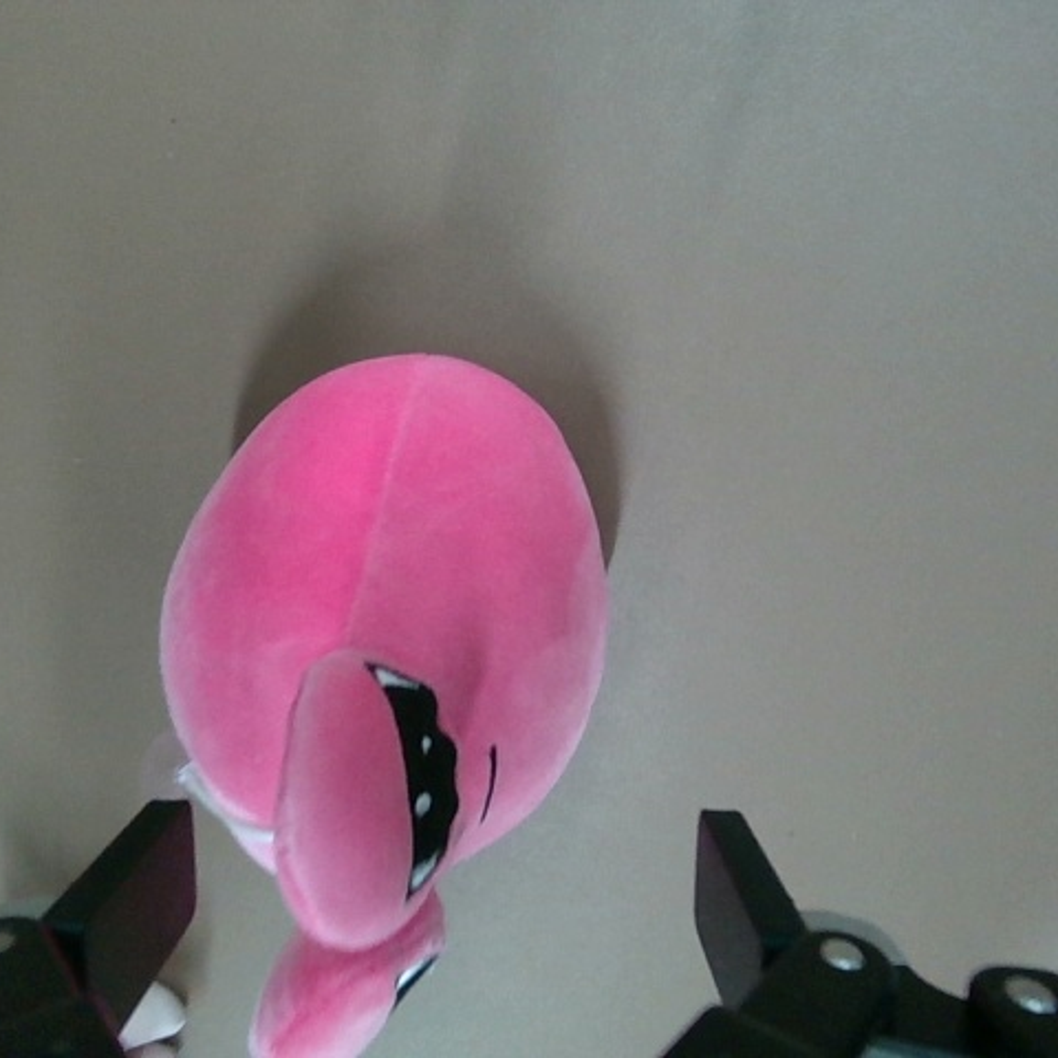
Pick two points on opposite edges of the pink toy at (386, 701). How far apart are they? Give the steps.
Real size ≈ 12.9 cm
Edge pixels: (189, 749), (602, 649)
Apparent size = √((602 - 189)² + (749 - 649)²) = 425 px
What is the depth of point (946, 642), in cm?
33.9
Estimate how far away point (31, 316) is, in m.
0.342
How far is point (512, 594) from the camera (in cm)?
23.5
